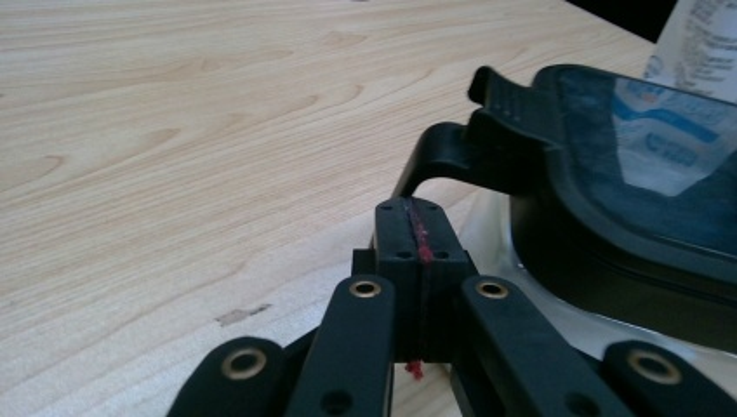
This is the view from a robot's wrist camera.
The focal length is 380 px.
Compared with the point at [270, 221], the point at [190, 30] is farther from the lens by 10.3 cm.
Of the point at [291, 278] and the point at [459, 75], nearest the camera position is the point at [291, 278].
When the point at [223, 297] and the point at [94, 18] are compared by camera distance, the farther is the point at [94, 18].
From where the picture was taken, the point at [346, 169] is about 19.5 cm away.
